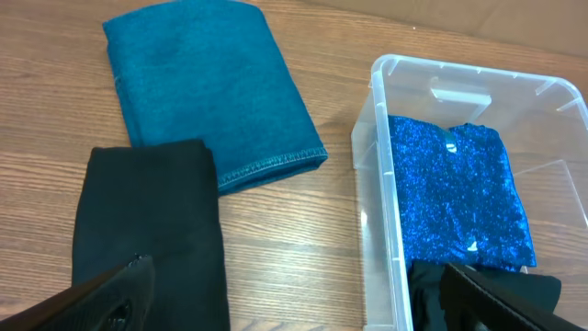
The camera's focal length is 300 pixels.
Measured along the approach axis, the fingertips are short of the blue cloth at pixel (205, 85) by 32.4 centimetres.
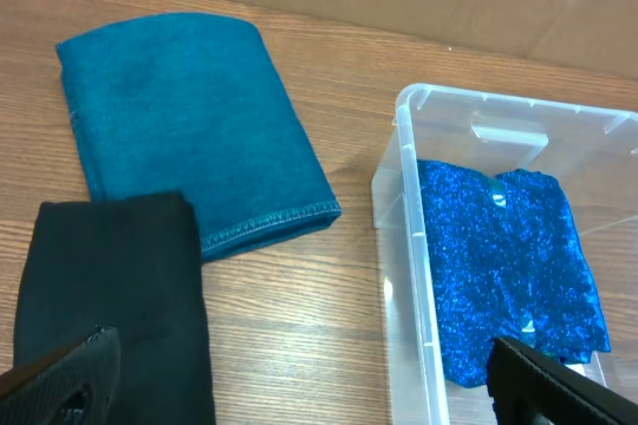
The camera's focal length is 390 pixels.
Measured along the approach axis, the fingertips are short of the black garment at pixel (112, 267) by 18.5 centimetres.
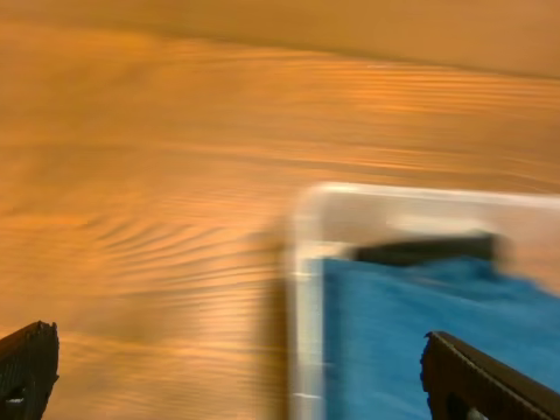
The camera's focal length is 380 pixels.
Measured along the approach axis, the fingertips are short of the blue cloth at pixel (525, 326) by 15.6 centimetres.
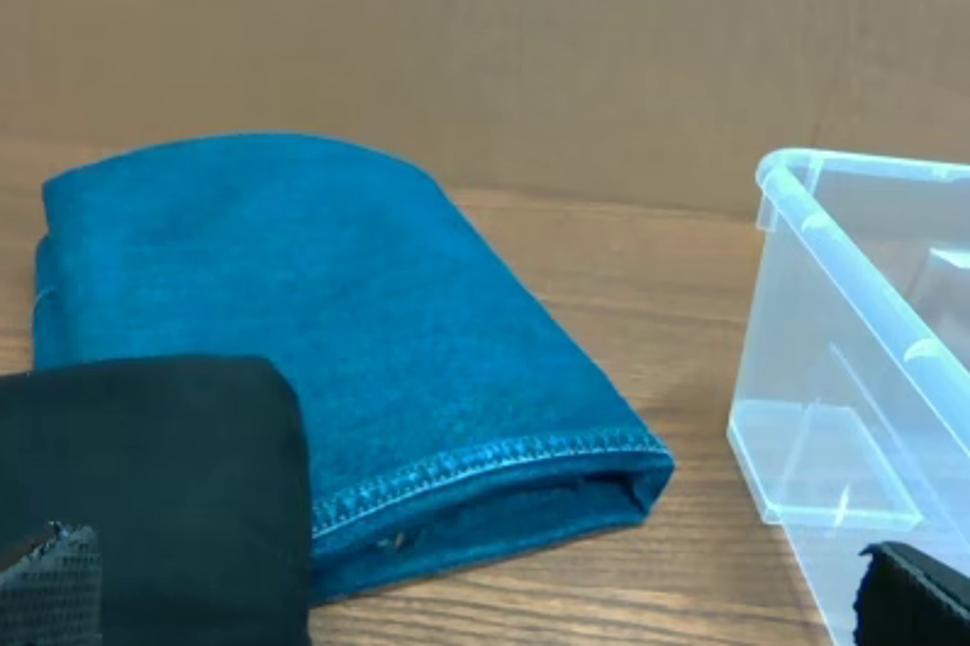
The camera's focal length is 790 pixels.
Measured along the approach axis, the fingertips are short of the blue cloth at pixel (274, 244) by 28.6 centimetres.
